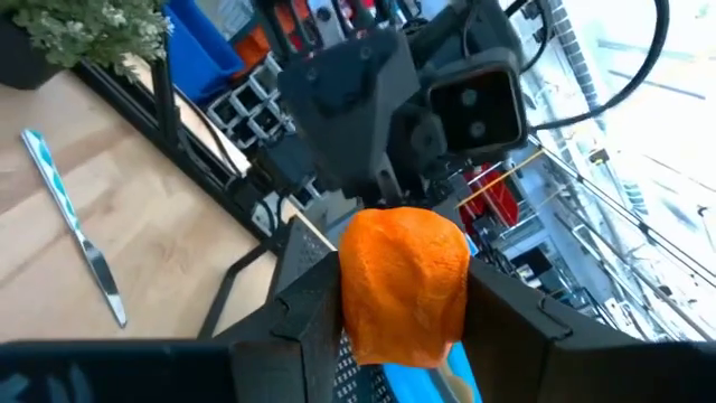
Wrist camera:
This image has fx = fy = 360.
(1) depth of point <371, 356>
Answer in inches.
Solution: Around 3.6 in.
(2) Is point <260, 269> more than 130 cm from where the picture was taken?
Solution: no
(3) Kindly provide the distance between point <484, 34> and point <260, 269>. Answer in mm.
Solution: Somewhere around 475 mm.
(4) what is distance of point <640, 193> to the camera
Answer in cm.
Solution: It's 450.1 cm away.
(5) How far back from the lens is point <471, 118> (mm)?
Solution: Estimated at 195 mm.
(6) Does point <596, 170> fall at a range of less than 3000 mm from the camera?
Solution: no
